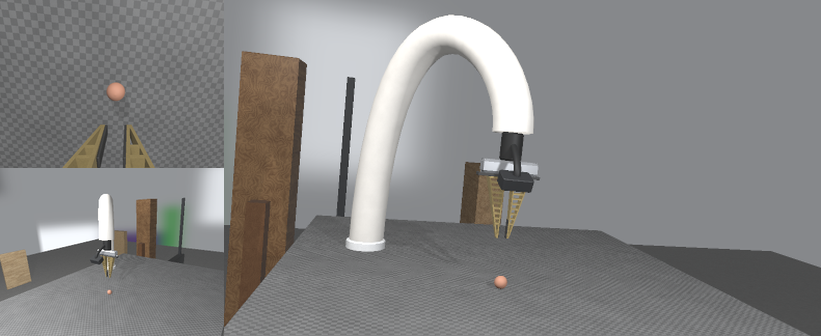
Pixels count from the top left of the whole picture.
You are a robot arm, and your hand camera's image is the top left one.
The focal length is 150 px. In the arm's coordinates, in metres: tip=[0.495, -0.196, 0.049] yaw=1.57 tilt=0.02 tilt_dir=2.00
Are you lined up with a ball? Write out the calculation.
Ball: pixel (115, 91)
Going straight down, the gripper lands at: (119, 96)
Offset right in the image ≈ -0.005 m
Offset up in the image ≈ 0.008 m
Image right, in the arm's axes = (cos(yaw), sin(yaw)) = (cos(1.57), sin(1.57)) = (0.001, 1.000)
Image up, in the arm's axes = (-sin(yaw), cos(yaw)) = (-1.000, 0.001)
Move = offset right · image right + offset up · image up = -0.005 · (0.001, 1.000) + 0.008 · (-1.000, 0.001) = (-0.008, -0.005) m
New position = tip + move = (0.495, -0.196) + (-0.008, -0.005) = (0.487, -0.201) m
Distance to move = √((-0.008)² + (-0.005)²) = 0.009 m
Lined up (within 0.02 m)? 0.009 < 0.02, so yes
